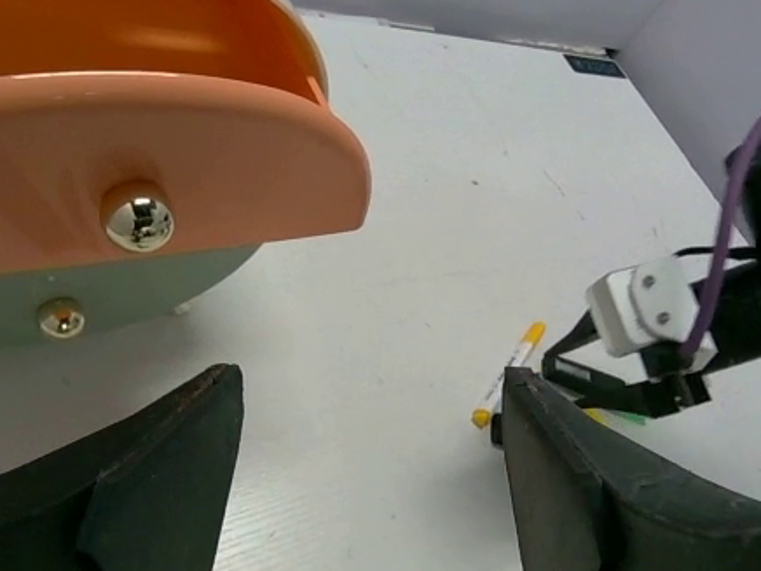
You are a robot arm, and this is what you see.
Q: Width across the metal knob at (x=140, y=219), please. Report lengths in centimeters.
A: Around 2.0 cm.
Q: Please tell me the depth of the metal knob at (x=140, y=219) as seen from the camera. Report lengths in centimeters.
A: Around 21.1 cm.
